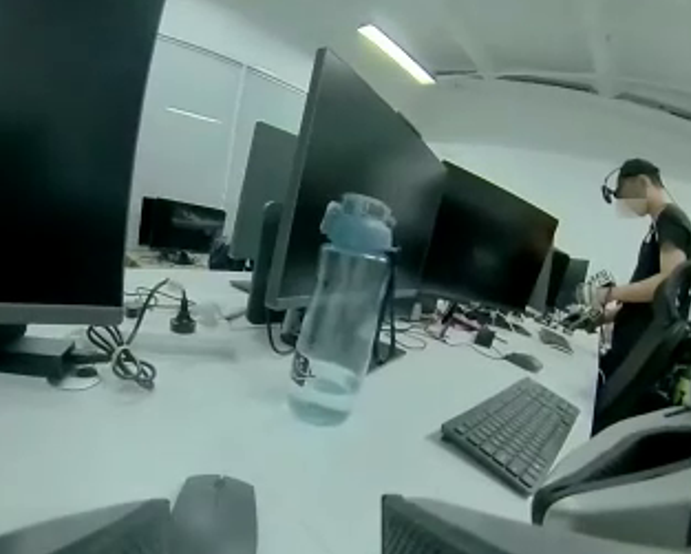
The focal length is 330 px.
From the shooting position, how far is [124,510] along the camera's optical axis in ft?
0.195

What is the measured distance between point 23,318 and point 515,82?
521.6 cm

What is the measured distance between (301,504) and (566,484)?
0.203 metres

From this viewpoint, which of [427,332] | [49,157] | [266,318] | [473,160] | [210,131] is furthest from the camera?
[473,160]

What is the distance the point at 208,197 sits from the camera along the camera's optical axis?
281.3 cm

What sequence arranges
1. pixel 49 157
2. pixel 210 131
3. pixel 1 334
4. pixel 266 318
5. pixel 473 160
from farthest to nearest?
1. pixel 473 160
2. pixel 210 131
3. pixel 266 318
4. pixel 1 334
5. pixel 49 157

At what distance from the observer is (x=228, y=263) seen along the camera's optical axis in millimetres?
1771

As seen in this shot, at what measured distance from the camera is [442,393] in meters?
0.559

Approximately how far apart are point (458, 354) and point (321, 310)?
1.967ft

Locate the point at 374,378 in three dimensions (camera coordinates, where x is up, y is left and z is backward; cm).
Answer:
(-17.0, -5.2, -55.4)

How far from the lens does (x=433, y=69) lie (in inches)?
178.22

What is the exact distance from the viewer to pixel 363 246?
0.349 metres

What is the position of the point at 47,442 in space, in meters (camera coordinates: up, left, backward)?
(-0.139, 0.259, -0.195)

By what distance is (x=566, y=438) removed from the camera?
465 mm

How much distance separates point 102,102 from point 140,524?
0.273m

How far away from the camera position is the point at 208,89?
260.1cm

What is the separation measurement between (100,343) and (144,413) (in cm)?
12.6

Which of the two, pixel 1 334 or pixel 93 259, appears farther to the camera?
pixel 1 334

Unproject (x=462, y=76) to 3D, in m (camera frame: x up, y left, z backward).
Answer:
(2.697, -1.621, -4.313)

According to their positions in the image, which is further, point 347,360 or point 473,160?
point 473,160

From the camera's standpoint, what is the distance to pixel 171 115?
2.417m

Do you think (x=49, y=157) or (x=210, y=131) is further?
(x=210, y=131)

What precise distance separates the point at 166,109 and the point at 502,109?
387.0cm
